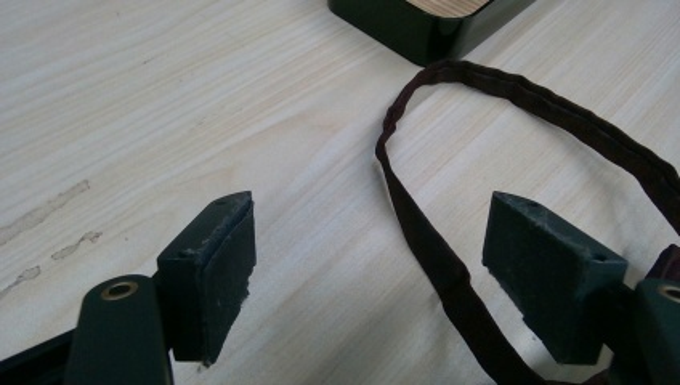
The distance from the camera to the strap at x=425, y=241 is 0.137 m.
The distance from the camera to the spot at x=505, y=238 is 0.089 m.
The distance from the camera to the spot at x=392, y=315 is 0.126 m.
